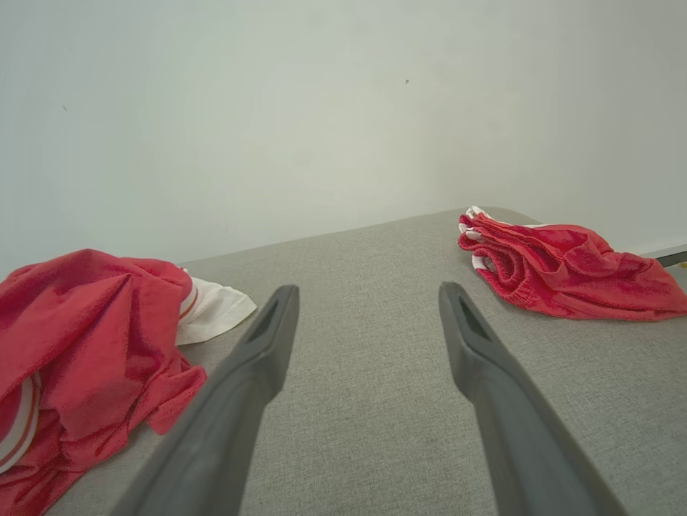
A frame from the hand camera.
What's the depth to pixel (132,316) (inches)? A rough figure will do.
10
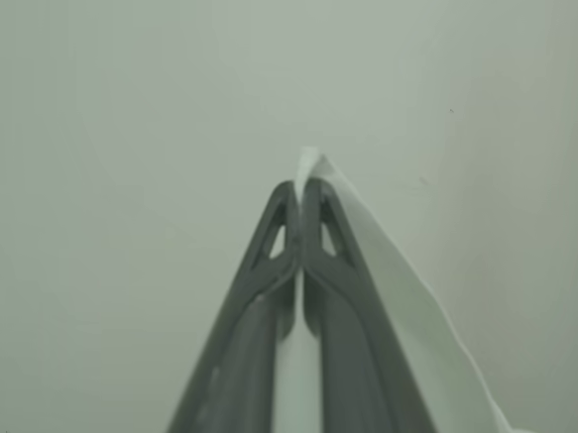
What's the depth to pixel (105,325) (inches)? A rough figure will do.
18
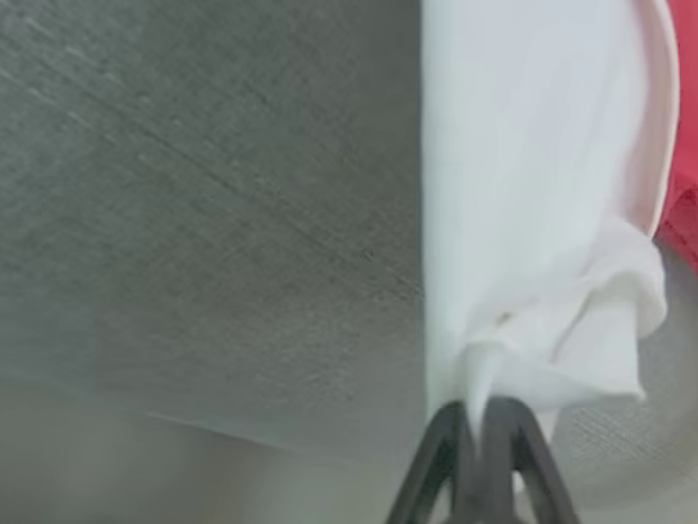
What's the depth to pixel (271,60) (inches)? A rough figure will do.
5
